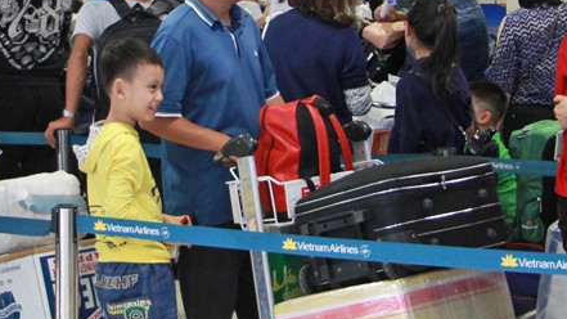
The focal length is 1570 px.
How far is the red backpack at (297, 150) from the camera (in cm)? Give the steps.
Endpoints: (287, 101), (287, 218)
Physical size ≈ 35.1 cm
Apparent size = 218 − 101 = 117 px
Depth = focal length × physical size / apparent size = 1570 × 35.1 / 117 = 471.0 cm
